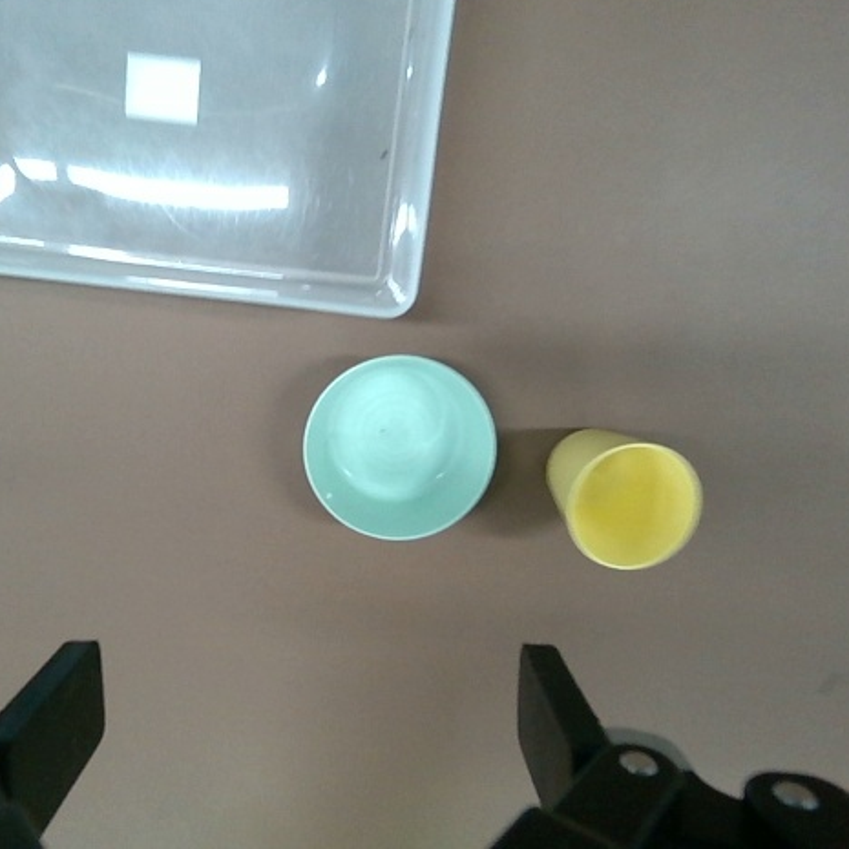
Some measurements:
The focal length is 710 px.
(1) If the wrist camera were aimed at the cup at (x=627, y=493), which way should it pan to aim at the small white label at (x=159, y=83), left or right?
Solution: Left.
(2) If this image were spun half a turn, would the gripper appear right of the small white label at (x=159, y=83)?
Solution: No.
